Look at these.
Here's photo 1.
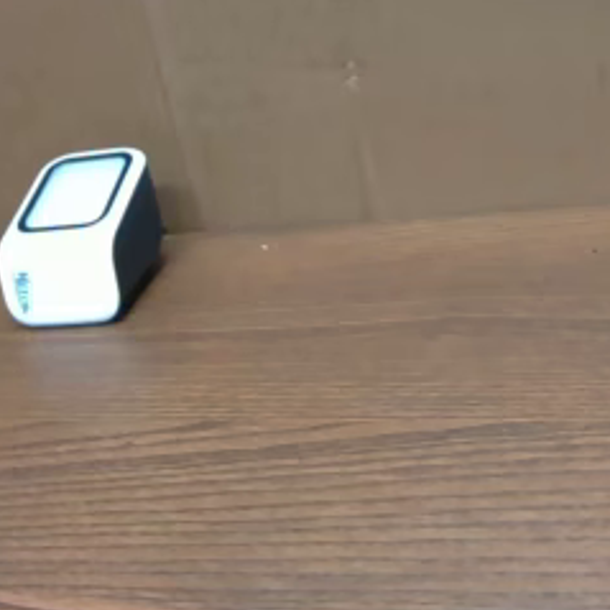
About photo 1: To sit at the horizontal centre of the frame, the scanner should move right.
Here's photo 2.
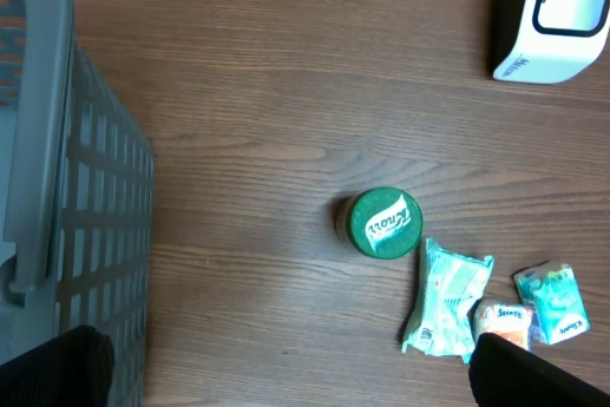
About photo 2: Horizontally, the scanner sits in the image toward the right.
